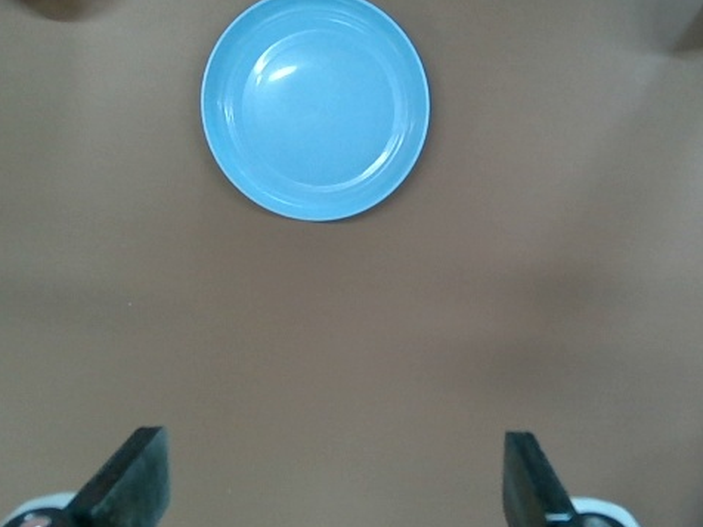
Distance between the mid-blue plate seen at (313, 102) and the spot at pixel (582, 270) please
Round it.
30 centimeters

Distance between the spot at pixel (646, 352) and the spot at pixel (452, 383) please
Round it.
20 centimeters

Distance between the spot at pixel (105, 92) and the spot at pixel (114, 211) please
Round it.
11 centimeters

Distance between the spot at pixel (111, 115) and the spot at pixel (306, 403) please
Round it.
33 centimeters

What's the depth to the mid-blue plate seen at (313, 102)? Round it.
51 centimeters

